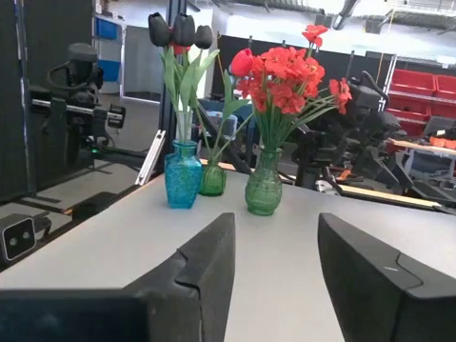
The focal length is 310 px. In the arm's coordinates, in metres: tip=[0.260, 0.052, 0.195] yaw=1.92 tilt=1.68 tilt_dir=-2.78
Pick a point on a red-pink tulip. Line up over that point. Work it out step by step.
Red-pink tulip: at (240, 62)
Going straight down, the gripper lands: below the image
Gap right in the image ≈ -0.039 m
Gap up in the image ≈ 0.431 m
Image right, in the arm's axes = (cos(yaw), sin(yaw)) = (cos(1.92), sin(1.92)) = (-0.342, 0.940)
Image up, in the arm's axes = (-sin(yaw), cos(yaw)) = (-0.940, -0.342)
Move = gap right × image right + gap up × image up = -0.039 × (-0.342, 0.940) + 0.431 × (-0.940, -0.342) = (-0.392, -0.184) m
New position = tip + move = (0.260, 0.052) + (-0.392, -0.184) = (-0.132, -0.132) m
Length of the move = √((-0.392)² + (-0.184)²) = 0.433 m
Lined up to begin with (within 0.02 m)? 0.433 ≥ 0.02, so no
